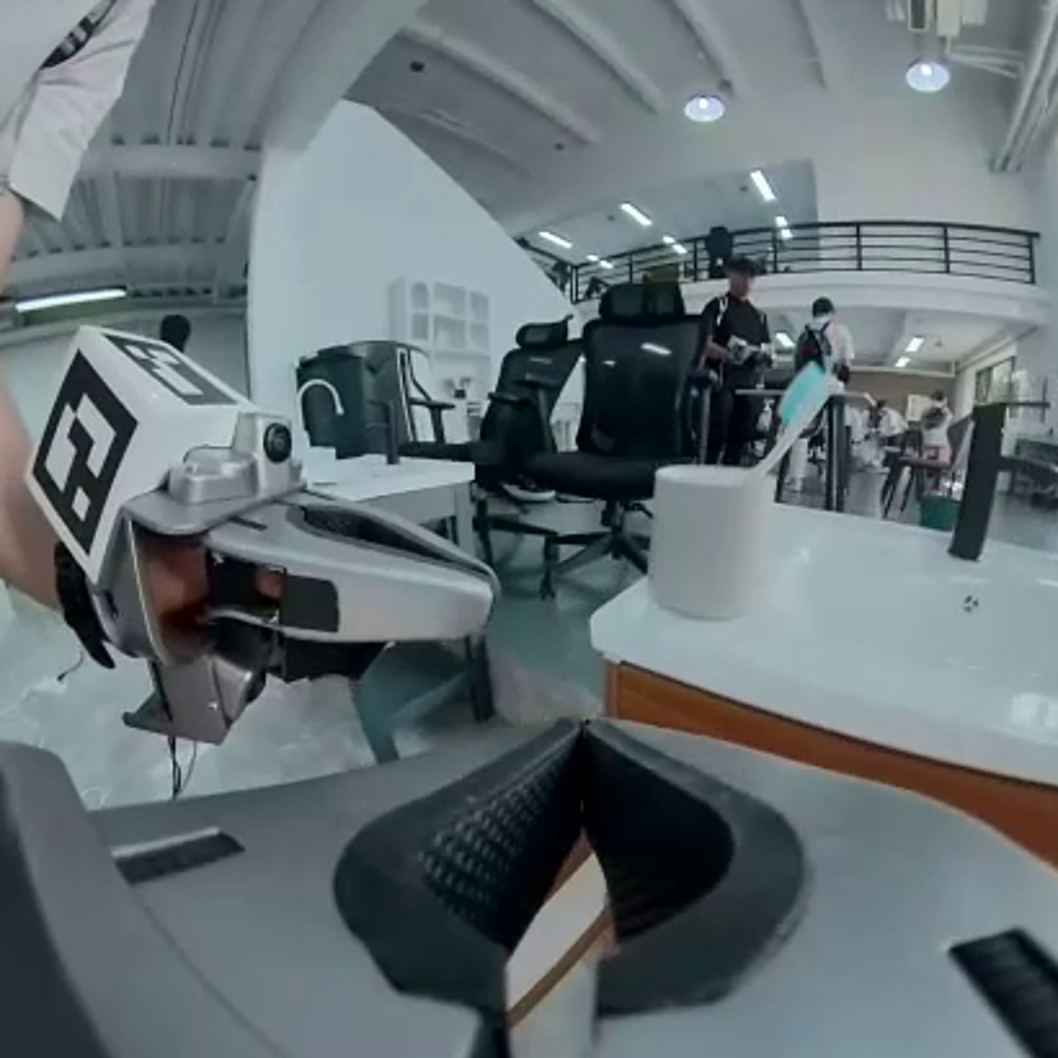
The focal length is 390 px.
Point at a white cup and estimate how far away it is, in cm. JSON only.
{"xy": [710, 538], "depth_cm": 23.9}
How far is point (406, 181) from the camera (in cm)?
292.2
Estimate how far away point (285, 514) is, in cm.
14.3
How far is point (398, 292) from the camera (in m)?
3.145
